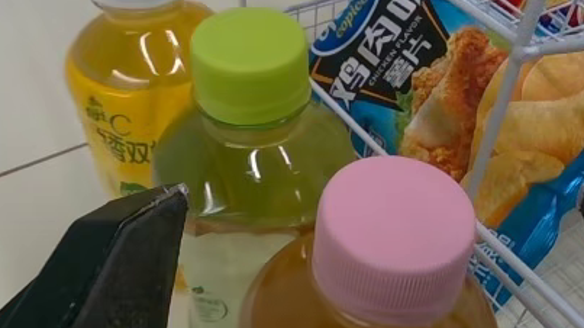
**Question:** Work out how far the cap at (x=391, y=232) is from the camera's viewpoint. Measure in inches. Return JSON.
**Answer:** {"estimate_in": 3.9}

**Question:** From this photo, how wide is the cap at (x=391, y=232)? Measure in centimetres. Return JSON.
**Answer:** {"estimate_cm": 2.7}

